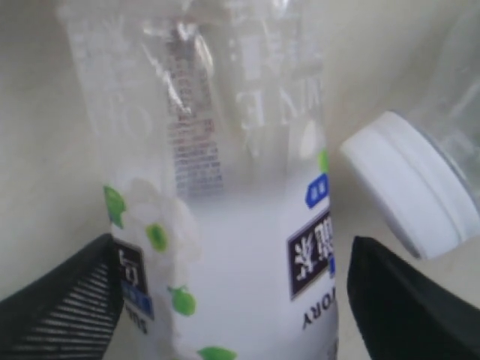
Looking at the image, is the white cap situated on the gripper's left or right? right
